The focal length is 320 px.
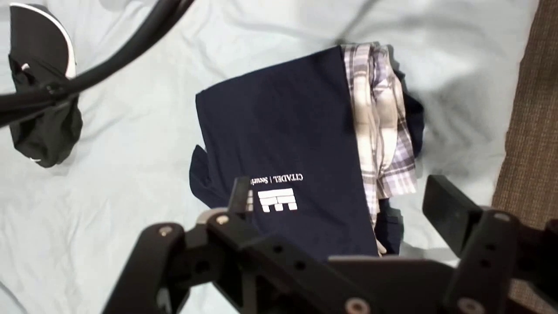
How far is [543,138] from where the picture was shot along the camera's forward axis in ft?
2.816

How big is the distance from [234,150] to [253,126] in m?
0.040

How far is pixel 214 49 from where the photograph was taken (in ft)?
1.533

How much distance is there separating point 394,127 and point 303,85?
0.113m

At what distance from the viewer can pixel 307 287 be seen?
0.251 feet

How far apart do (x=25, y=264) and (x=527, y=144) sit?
1.282 m

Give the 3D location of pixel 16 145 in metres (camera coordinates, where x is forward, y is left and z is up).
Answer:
(0.603, 0.497, 0.023)

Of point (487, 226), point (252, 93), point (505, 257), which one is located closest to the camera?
point (505, 257)

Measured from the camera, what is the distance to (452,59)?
373 mm

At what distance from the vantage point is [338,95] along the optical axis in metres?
0.348

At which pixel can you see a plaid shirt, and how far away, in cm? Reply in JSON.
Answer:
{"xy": [386, 118], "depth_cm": 35.8}

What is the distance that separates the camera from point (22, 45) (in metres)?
0.553

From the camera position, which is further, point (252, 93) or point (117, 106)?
point (117, 106)

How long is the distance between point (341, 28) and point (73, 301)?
29.86 inches

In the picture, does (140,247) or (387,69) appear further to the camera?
(387,69)

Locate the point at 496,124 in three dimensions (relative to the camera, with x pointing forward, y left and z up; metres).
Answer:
(0.369, -0.250, 0.039)

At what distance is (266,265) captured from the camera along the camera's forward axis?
0.086 meters

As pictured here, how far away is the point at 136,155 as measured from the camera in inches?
22.09
